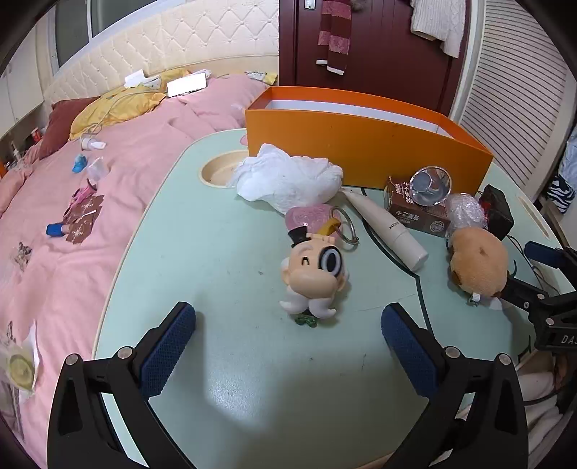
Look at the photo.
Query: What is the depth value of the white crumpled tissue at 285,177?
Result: Roughly 15.1 centimeters from the viewpoint.
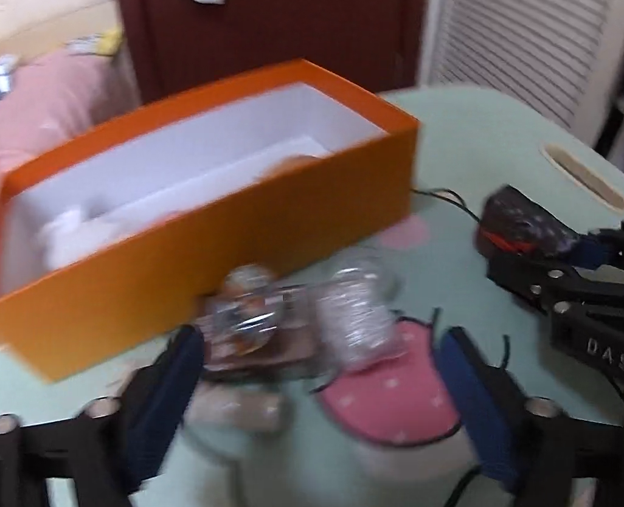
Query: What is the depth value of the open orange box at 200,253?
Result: Roughly 15.8 centimeters from the viewpoint.
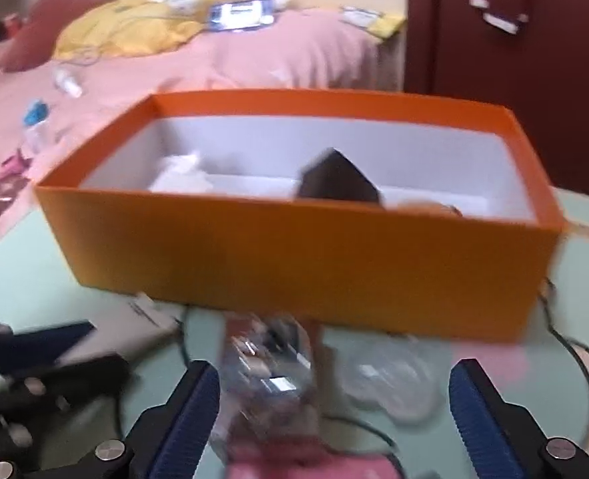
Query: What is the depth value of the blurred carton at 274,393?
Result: Roughly 13.4 centimeters from the viewpoint.
